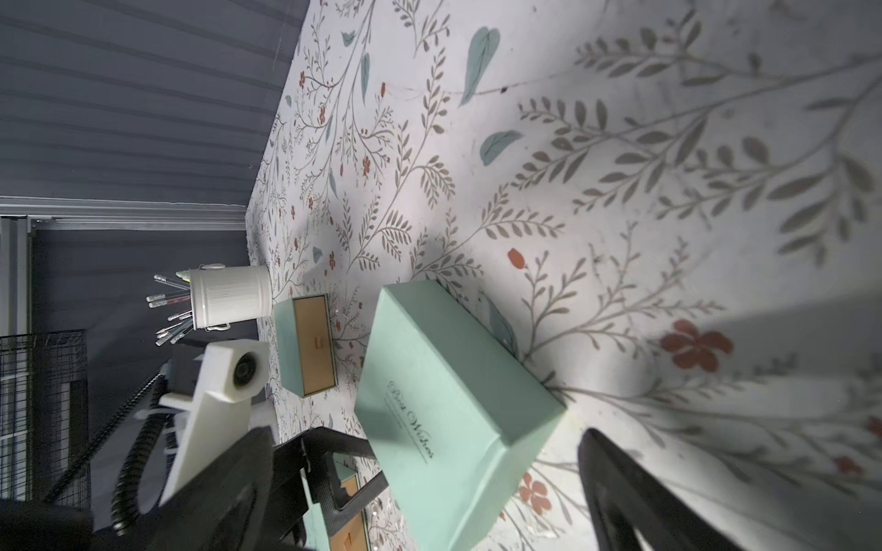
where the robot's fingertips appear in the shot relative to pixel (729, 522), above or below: above
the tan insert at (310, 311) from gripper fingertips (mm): 252
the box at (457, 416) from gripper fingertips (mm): 26
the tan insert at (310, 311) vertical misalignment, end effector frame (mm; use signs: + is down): 88
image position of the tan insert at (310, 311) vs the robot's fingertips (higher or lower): higher
